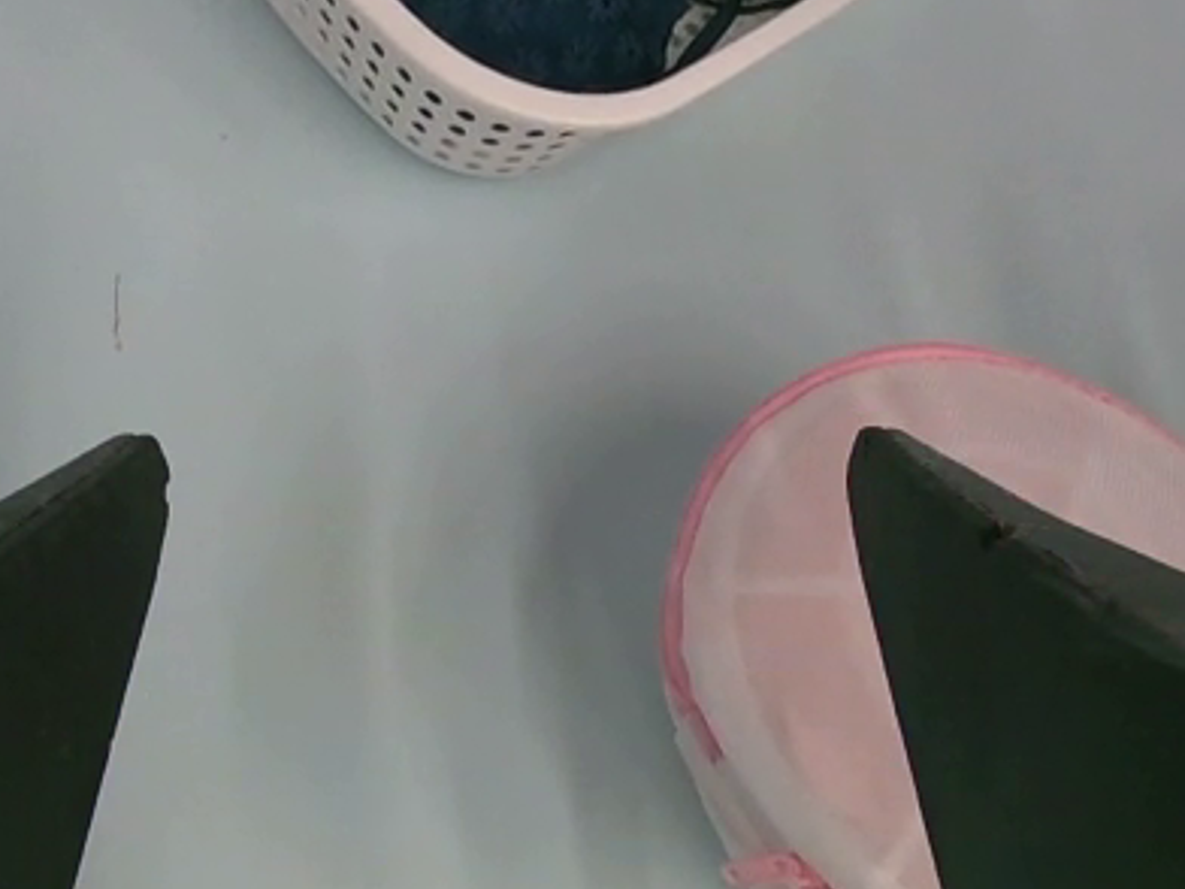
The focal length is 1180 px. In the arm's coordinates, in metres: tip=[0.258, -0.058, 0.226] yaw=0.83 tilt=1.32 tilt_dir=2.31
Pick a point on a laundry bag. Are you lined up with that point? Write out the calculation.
Laundry bag: at (772, 663)
Where the gripper would land if it went straight down: (273, 678)
Offset right in the picture: about 0.101 m
Offset up in the picture: about -0.007 m
Picture right, in the arm's axes = (cos(yaw), sin(yaw)) = (cos(0.83), sin(0.83)) = (0.675, 0.738)
Picture up, in the arm's axes = (-sin(yaw), cos(yaw)) = (-0.738, 0.675)
Move = offset right * picture right + offset up * picture up = 0.101 * (0.675, 0.738) + (-0.007) * (-0.738, 0.675) = (0.073, 0.070) m
New position = tip + move = (0.258, -0.058) + (0.073, 0.070) = (0.331, 0.012) m
Distance to move = sqrt(0.073^2 + 0.070^2) = 0.101 m
Lined up (within 0.02 m)? 0.101 >= 0.02, so no
